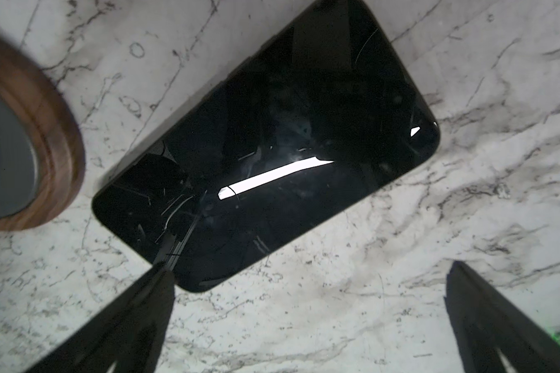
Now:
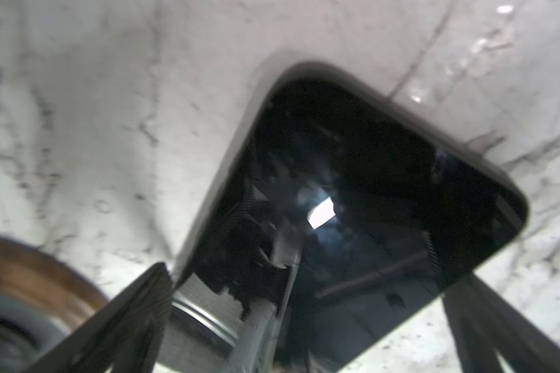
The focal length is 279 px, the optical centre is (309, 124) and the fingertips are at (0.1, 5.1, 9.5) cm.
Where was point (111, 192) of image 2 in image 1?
[152, 40]
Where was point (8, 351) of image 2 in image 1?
out of view
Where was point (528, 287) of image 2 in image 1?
[422, 226]
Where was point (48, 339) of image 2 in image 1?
[3, 158]
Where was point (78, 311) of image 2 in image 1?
[57, 142]
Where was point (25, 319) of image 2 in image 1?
out of view
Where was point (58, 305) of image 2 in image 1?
[42, 127]
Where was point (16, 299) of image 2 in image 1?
[5, 104]
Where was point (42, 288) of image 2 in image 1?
[36, 105]
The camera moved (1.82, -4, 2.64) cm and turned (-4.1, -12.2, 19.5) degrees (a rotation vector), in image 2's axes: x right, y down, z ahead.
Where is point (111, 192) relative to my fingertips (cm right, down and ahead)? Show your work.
Match in image 1: (152, 40)
Lens distortion: small, but non-square pixels can throw off triangulation
Estimated depth ≈ 8.7 cm
Right of the camera = (x - centre x) · depth / focal length = (111 - 309) · 8.7 / 279 = -6.2 cm
Down from the camera = (y - centre y) · depth / focal length = (192 - 124) · 8.7 / 279 = 2.1 cm
Offset = (right, down, depth) - fingertips = (-6.2, 2.1, 8.7) - (0.1, 5.1, 9.5) = (-6.3, -3.0, -0.8) cm
Is that point where the fingertips would close? no
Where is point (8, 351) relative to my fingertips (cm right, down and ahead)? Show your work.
Match in image 1: out of view, so can't triangulate
Estimated depth ≈ 11.2 cm
Right of the camera ≈ -12.1 cm
Down from the camera ≈ 8.6 cm
Offset = (right, down, depth) - fingertips = (-12.1, 8.6, 11.2) - (0.1, 5.1, 9.5) = (-12.2, 3.5, 1.7) cm
Is that point where the fingertips would close? no
